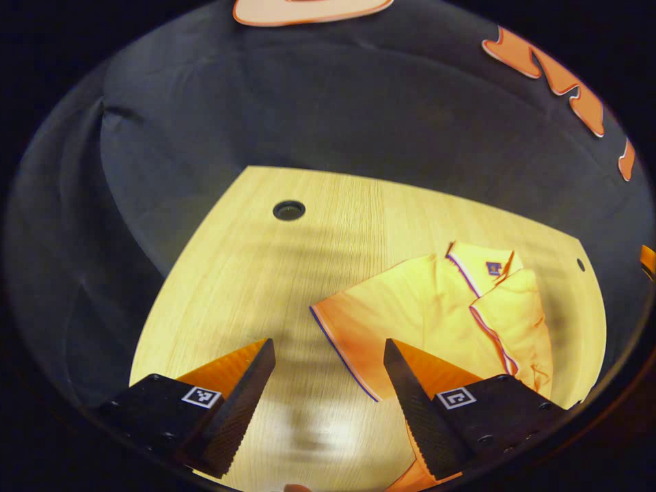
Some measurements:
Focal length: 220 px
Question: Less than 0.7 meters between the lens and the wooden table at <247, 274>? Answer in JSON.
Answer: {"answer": true}

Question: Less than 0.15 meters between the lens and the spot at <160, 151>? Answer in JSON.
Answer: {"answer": false}

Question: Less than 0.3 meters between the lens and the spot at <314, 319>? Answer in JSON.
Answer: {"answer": true}

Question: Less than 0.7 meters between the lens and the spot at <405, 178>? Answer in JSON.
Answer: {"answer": true}

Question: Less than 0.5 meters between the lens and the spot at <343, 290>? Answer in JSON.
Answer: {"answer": true}

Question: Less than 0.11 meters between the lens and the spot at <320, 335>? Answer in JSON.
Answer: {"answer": false}

